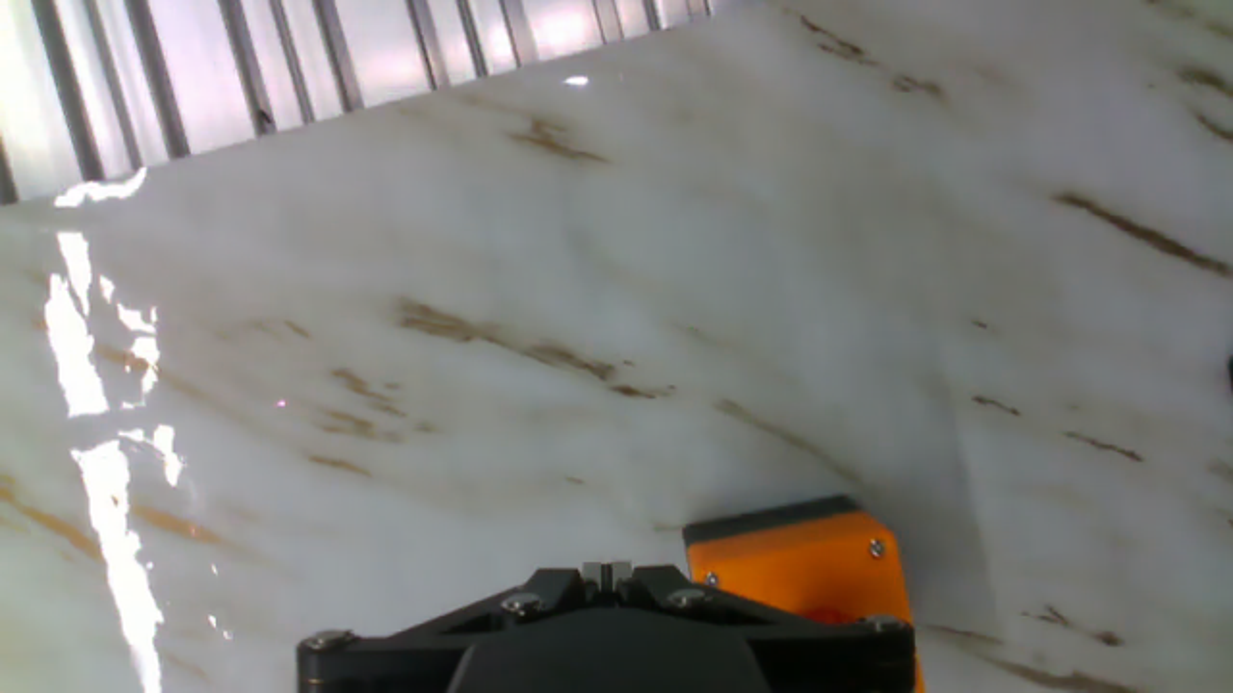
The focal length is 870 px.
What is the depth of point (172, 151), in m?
0.380
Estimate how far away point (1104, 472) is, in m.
0.388
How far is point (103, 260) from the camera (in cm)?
38.0
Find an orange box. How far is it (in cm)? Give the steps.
Position in the image: (800, 574)
Endpoints: (686, 557), (900, 561)
Span in the image = √((900 - 686)² + (561 - 557)²) = 214 px
Real span ≈ 8.1 cm
Depth = focal length · real span / span in the image = 870 · 8.1 / 214 = 32.9 cm
